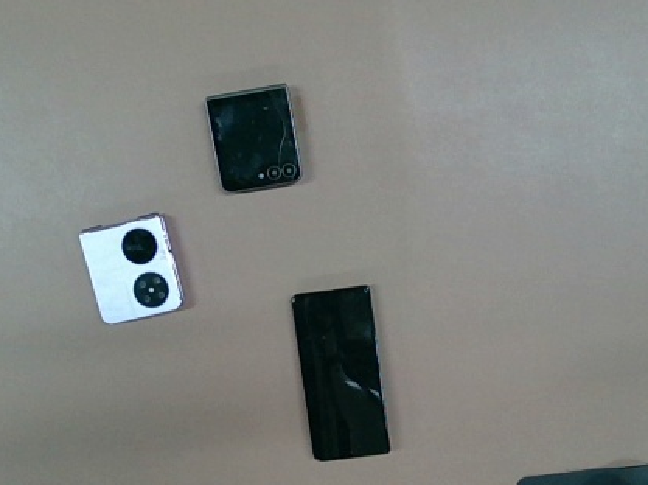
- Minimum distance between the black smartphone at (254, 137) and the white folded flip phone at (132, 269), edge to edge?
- About 6.0 centimeters.
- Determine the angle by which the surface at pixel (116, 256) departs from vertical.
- About 89 deg.
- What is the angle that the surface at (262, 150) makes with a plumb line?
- About 88 deg.
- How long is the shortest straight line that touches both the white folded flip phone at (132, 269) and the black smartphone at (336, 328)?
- About 9.9 centimeters.
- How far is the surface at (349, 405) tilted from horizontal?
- About 1 deg.
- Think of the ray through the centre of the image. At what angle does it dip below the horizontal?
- About 86 deg.
